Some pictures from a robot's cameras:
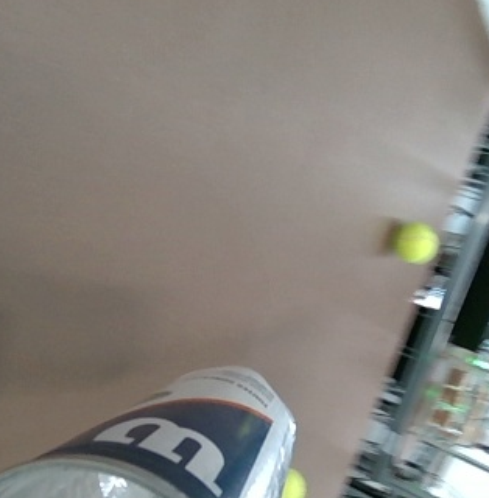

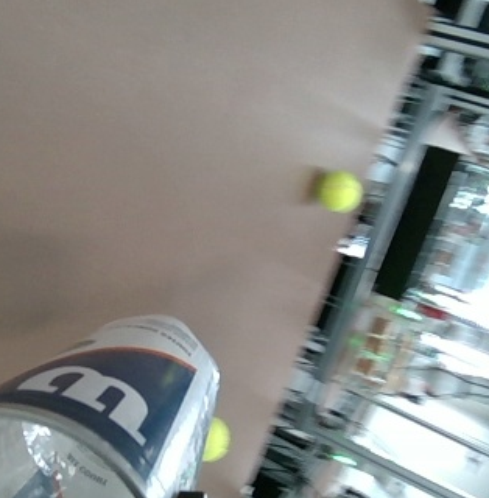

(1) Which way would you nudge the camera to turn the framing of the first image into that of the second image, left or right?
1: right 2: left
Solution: 1
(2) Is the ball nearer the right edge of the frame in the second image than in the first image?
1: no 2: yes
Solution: 1
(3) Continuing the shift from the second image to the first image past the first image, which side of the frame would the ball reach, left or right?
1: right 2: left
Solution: 1
